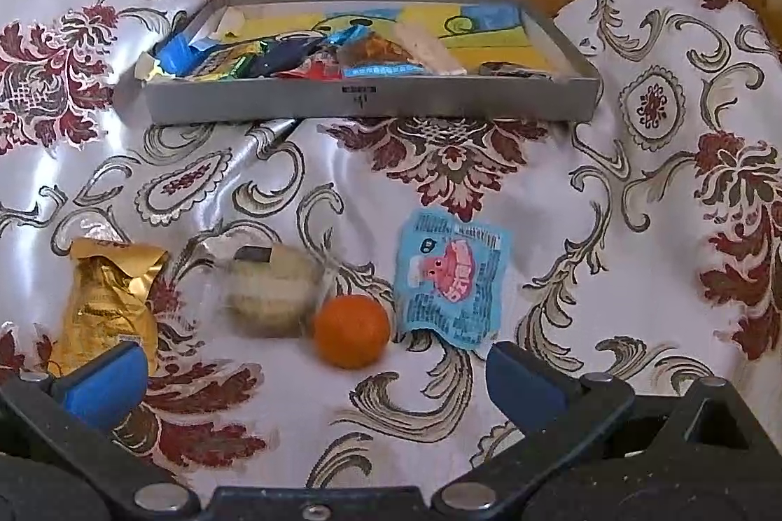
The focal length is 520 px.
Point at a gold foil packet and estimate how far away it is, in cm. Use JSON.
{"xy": [111, 297], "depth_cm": 27.9}
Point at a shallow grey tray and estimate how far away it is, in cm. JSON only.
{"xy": [367, 102], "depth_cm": 37.0}
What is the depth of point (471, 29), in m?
0.522
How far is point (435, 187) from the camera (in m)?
0.330
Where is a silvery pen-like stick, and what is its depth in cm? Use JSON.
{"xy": [282, 129], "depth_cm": 38.3}
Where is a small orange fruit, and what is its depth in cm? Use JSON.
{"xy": [352, 330], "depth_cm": 25.0}
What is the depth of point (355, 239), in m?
0.309
